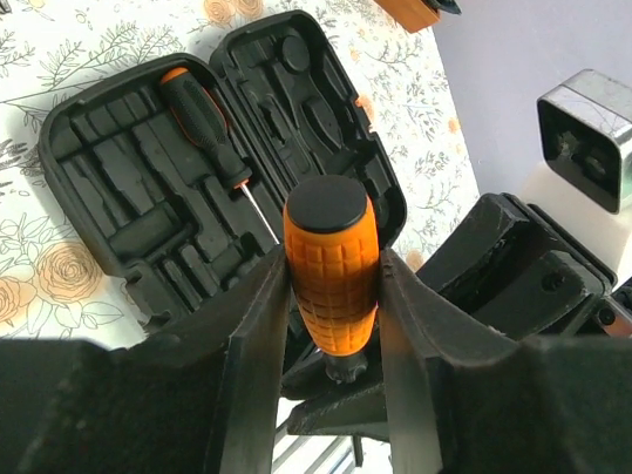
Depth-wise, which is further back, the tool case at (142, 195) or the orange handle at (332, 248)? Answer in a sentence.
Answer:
Between the tool case at (142, 195) and the orange handle at (332, 248), the object deeper in the scene is the tool case.
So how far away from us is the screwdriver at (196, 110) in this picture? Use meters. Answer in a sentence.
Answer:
Measured from the camera, the screwdriver at (196, 110) is 0.330m away.
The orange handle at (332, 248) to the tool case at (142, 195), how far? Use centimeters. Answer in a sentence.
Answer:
The real-world distance between the orange handle at (332, 248) and the tool case at (142, 195) is approximately 22.1cm.
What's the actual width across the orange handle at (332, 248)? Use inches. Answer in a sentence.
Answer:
A grasp on the orange handle at (332, 248) requires a jaw opening of about 1.0in.
